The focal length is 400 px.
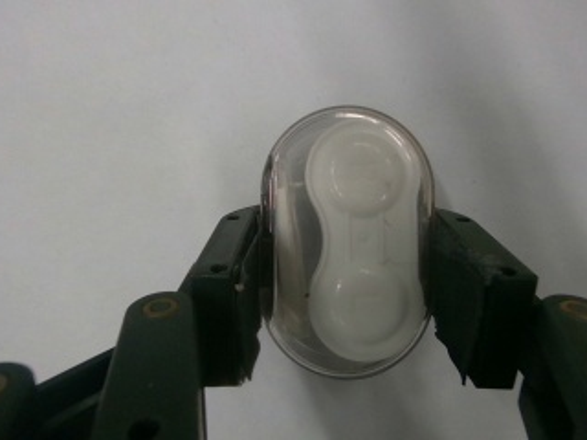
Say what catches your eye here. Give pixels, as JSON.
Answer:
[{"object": "clear oval case", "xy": [347, 242]}]

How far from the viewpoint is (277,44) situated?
5.13 inches

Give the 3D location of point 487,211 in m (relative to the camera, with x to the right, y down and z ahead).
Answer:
(0.061, -0.003, 0.123)

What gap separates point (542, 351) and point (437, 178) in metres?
0.070

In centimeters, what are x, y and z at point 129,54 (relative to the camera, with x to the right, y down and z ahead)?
(-5.4, -5.5, 13.2)

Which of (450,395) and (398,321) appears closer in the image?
(398,321)

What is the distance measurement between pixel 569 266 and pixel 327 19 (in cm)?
11.0

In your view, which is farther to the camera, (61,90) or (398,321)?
(61,90)

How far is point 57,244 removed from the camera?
12.8 centimetres

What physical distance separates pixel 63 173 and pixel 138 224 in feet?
0.099

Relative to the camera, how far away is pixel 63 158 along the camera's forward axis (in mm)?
130

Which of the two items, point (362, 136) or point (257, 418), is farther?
point (257, 418)

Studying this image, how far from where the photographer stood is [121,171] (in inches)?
5.08

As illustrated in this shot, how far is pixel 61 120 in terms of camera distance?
13.1 centimetres

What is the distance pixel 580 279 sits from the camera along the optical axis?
0.395ft

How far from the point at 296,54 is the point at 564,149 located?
9.1 cm

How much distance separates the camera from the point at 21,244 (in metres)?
0.129

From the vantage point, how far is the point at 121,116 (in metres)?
0.130
